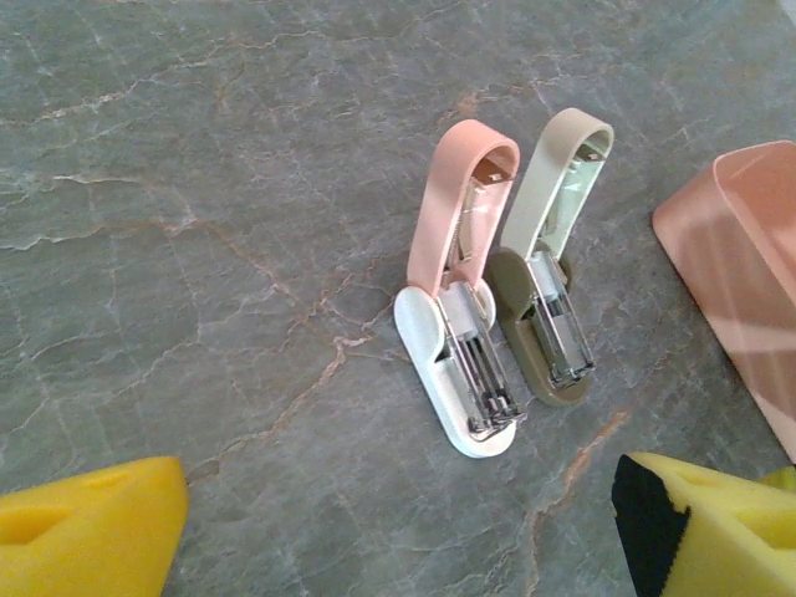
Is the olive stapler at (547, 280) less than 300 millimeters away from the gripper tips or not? yes
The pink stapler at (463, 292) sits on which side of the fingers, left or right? right
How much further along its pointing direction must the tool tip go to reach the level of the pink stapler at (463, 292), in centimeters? 8.9
